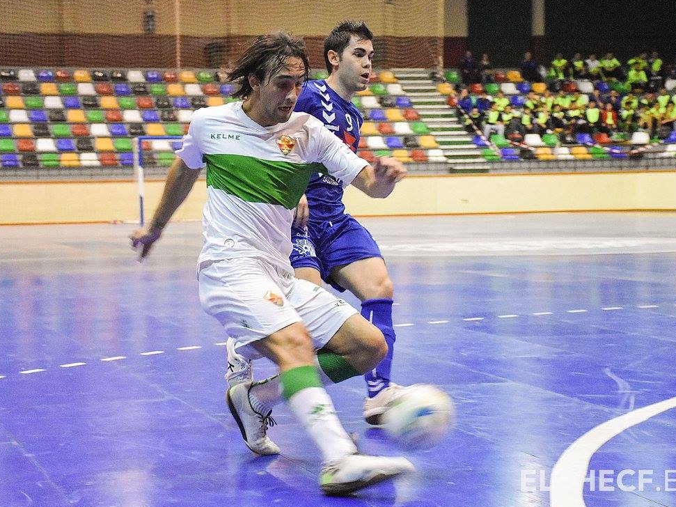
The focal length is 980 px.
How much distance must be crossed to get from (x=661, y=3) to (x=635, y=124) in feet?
28.9

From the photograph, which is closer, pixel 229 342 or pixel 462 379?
pixel 229 342

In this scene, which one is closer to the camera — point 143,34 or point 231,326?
point 231,326

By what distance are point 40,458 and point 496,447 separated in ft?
6.63

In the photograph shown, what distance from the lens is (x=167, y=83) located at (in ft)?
99.3

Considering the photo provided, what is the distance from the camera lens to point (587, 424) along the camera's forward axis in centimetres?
478

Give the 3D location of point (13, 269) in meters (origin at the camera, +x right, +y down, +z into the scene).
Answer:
(-4.48, 0.23, 13.47)

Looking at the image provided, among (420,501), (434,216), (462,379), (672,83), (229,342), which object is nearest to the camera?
(420,501)

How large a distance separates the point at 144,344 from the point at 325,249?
2.59 metres

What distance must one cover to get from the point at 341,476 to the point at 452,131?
28.4 m

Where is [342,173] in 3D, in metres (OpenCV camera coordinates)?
(0.02, -0.35, 4.30)

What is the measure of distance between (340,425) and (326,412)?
81 millimetres

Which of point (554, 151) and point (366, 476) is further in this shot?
point (554, 151)

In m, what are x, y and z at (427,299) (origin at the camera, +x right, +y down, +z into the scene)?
(0.91, 0.46, 9.98)

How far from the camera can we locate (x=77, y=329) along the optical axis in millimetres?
8225

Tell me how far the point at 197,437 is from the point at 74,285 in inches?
288

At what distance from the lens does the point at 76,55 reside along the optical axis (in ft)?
101

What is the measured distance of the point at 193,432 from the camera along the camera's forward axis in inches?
188

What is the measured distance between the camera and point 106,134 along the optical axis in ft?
92.2

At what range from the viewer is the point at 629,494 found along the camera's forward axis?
366cm

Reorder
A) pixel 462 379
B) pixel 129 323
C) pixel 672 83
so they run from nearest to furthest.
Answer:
pixel 462 379
pixel 129 323
pixel 672 83

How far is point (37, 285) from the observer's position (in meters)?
11.6

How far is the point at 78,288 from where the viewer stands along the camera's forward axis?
11.2 meters
